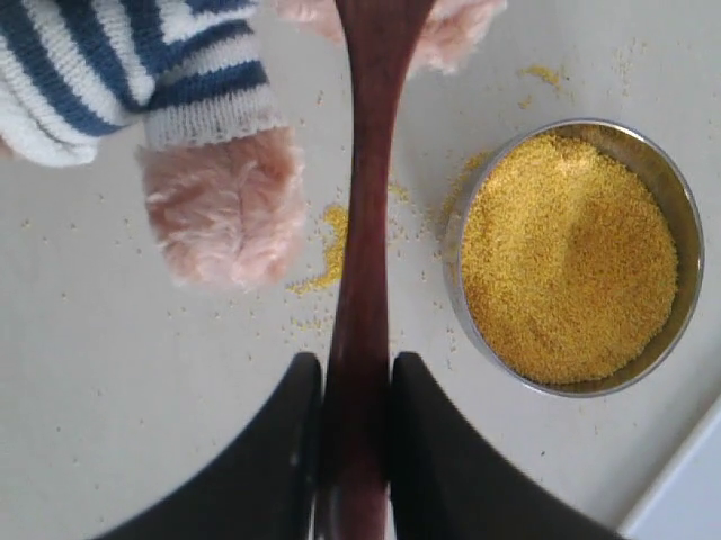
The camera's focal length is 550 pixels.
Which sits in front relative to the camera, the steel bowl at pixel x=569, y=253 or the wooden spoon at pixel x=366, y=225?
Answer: The closer one is the wooden spoon.
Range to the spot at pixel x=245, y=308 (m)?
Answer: Depth: 0.311 m.
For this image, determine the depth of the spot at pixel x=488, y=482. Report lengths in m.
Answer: It's about 0.072 m away.
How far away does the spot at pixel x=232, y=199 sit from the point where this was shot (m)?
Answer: I'd say 0.160 m.
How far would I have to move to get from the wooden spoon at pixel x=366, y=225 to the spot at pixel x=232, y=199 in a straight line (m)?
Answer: About 0.066 m.
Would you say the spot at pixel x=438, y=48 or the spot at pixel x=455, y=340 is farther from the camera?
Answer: The spot at pixel x=455, y=340 is the more distant one.
